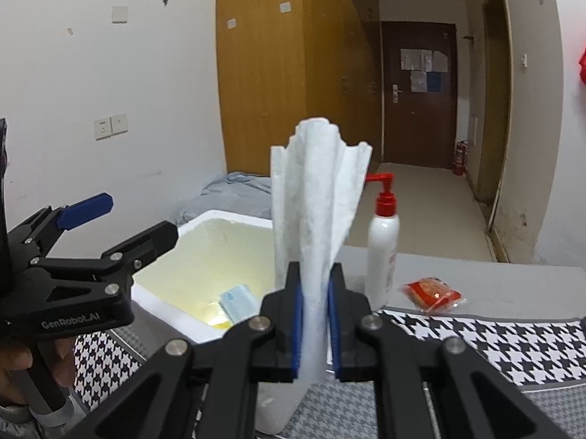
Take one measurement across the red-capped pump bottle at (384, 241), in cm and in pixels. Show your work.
Real span ≈ 3.9 cm
Opposite edges: (367, 241), (397, 241)
Span in the image = 397 − 367 = 30 px
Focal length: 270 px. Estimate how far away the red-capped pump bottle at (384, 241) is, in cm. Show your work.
Distance = focal length × real span ÷ span in the image = 270 × 3.9 ÷ 30 = 35.1 cm
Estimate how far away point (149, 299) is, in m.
0.18
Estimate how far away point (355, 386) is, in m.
0.26
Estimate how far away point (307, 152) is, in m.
0.12
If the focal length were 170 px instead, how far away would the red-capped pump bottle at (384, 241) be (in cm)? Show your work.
Distance = focal length × real span ÷ span in the image = 170 × 3.9 ÷ 30 = 22.1 cm
